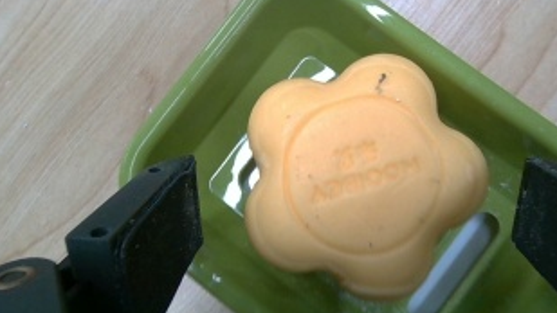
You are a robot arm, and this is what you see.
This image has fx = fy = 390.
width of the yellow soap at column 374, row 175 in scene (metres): 0.056
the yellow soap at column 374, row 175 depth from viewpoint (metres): 0.093
